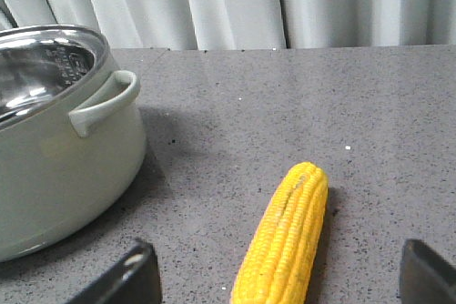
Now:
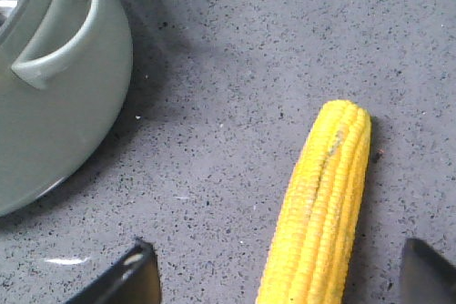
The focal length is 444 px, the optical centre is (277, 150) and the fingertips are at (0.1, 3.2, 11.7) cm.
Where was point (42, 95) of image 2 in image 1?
[80, 143]
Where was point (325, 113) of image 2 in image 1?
[292, 170]
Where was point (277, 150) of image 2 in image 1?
[255, 211]
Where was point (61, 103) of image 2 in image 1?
[92, 154]
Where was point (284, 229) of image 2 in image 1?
[257, 236]
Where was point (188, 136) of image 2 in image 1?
[183, 206]
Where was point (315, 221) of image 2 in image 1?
[282, 225]
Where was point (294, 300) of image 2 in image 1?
[263, 275]
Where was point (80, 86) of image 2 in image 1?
[108, 147]
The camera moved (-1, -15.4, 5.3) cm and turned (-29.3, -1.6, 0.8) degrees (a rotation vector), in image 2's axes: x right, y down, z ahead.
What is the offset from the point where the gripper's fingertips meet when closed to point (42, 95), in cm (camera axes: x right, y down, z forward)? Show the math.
In image 1: (80, 143)
Lens distortion: small
With the camera's turn undone = (80, 143) rotated by (29.3, 1.6, -0.8) degrees = (64, -103)
Disparity in y = -103 − 95 = -198 px
Pixels from centre = -103 − 150 = -253 px
Depth = (focal length × move down − pixels from centre × move ahead) / disparity = (444 × (-15.4) − (-253) × 5.3) / (-198) = (-6837.6 − (-1340.9)) / (-198) = -5496.7 / (-198) = 27.8 cm
Right of the camera ≈ -14.5 cm
Down from the camera ≈ -3.4 cm
From the fingertips = (right, down, depth) − fingertips = (-14.5, -3.4, 27.8) − (0.1, 3.2, 11.7) = (-14.6, -6.6, 16.1) cm
Would closing now pinch that exact spot? no
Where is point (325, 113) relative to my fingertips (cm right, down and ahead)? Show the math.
In image 1: (292, 170)
Lens distortion: small
With the camera's turn undone = (292, 170) rotated by (29.3, 1.6, -0.8) degrees = (306, -74)
Disparity in y = -74 − 113 = -187 px
Pixels from centre = -74 − 150 = -224 px
Depth = (focal length × move down − pixels from centre × move ahead) / disparity = (444 × (-15.4) − (-224) × 5.3) / (-187) = (-6837.6 − (-1187.2)) / (-187) = -5650.4 / (-187) = 30.2 cm
Right of the camera = (x − centre x) × depth / focal length = (325 − 277) × 30.2 / 444 = 3.3 cm
Down from the camera = (y − centre y) × depth / focal length = (113 − 150) × 30.2 / 444 = -2.5 cm
From the fingertips = (right, down, depth) − fingertips = (3.3, -2.5, 30.2) − (0.1, 3.2, 11.7) = (3.2, -5.7, 18.5) cm
Would closing now pinch that exact spot? no
